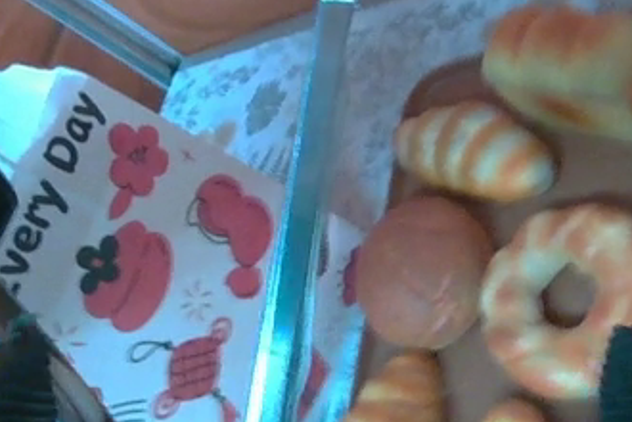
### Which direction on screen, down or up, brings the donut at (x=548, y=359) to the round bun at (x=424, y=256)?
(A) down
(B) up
B

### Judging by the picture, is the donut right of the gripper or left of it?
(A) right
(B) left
A

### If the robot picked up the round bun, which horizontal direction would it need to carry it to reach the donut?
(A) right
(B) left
A

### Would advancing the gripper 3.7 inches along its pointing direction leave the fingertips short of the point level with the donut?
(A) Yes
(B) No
A

